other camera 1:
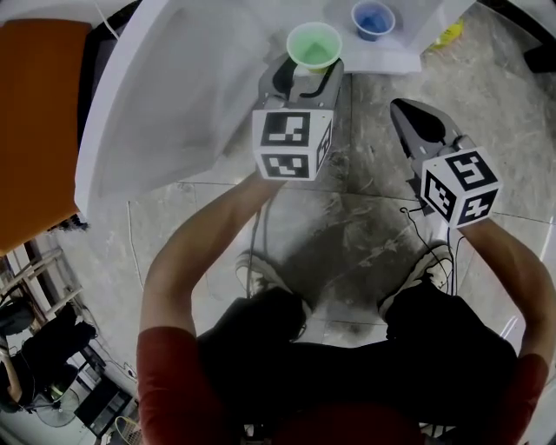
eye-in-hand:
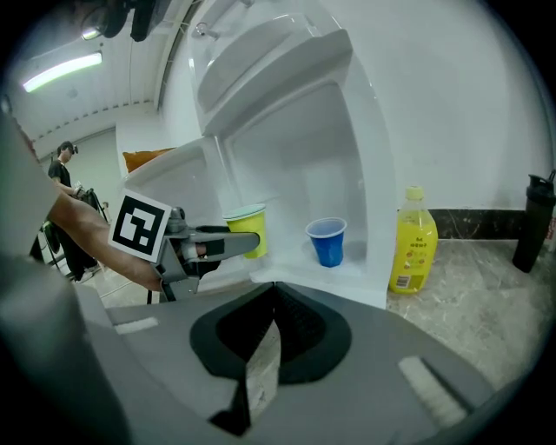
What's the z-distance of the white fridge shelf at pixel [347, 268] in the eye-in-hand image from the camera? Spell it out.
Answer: twenty-two centimetres
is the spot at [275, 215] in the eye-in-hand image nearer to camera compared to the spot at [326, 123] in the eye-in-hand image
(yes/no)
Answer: no
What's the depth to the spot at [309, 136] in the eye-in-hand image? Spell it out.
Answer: thirty centimetres
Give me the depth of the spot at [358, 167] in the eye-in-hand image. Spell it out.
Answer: twenty-six centimetres
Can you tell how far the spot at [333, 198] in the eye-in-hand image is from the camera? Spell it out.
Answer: thirty-two centimetres
